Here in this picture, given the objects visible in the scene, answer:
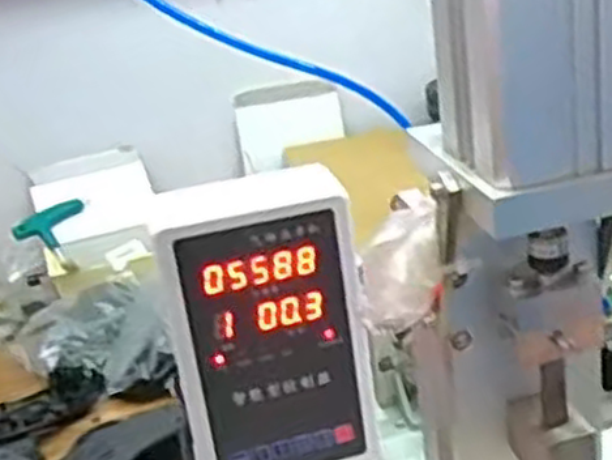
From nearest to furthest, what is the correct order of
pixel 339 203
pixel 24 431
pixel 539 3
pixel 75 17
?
pixel 539 3, pixel 339 203, pixel 24 431, pixel 75 17

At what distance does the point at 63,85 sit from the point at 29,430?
45.5 cm

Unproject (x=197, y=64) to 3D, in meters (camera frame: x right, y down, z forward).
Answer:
(-0.118, -0.180, 1.041)

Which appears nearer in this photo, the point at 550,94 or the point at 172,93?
the point at 550,94

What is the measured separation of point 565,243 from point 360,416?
0.234m

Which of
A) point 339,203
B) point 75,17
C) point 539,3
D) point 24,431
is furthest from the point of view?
point 75,17

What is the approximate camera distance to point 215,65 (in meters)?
1.044

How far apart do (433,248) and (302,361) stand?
0.633 ft

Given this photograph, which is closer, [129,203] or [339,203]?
[339,203]

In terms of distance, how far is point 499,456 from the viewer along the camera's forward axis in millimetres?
426

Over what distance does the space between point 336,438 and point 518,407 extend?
0.554 feet

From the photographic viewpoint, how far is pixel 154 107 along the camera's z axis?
1.054 m

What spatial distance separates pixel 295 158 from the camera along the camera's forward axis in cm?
106.2

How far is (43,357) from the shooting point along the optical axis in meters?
0.768

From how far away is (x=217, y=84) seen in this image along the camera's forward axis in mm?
1047

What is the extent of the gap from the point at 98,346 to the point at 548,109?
1.818 feet

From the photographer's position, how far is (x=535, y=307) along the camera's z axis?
0.372 metres

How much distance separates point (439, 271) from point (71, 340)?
48.4 centimetres

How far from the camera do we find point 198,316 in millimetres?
526

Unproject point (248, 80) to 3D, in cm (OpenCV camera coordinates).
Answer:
(-6.3, -16.6, 105.4)

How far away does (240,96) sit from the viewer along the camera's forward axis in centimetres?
105.2

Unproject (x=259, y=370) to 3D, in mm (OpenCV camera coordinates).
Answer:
(-26, 80, 539)
